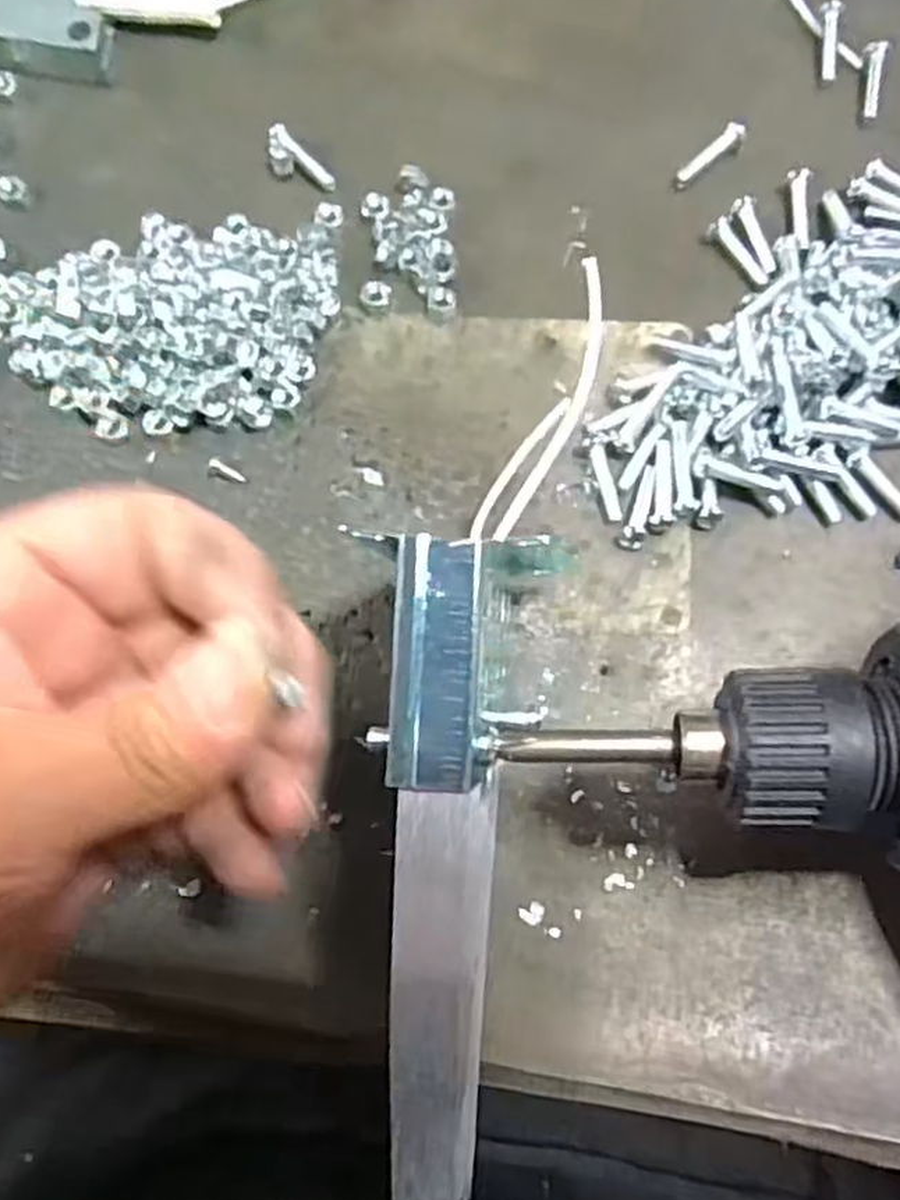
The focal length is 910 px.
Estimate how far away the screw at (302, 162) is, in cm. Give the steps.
Edge pixels: (268, 128), (332, 193)
True size ≈ 2.6 cm
Size in the image = √((332 - 268)² + (193 - 128)²) = 91 px
Depth = focal length × true size / size in the image = 910 × 2.6 / 91 = 26.0 cm
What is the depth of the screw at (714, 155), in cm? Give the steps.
Edge pixels: (674, 189), (744, 125)
True size ≈ 2.7 cm
Size in the image = √((744 - 674)² + (189 - 125)²) = 95 px
Depth = focal length × true size / size in the image = 910 × 2.7 / 95 = 25.9 cm
